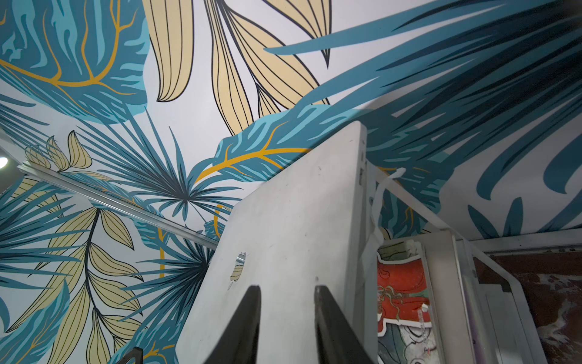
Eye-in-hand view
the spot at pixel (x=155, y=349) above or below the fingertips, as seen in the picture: below
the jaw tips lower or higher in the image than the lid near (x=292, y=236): lower
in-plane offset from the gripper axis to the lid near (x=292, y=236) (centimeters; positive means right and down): 0.4, 2.1
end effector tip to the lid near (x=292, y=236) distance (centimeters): 6.6
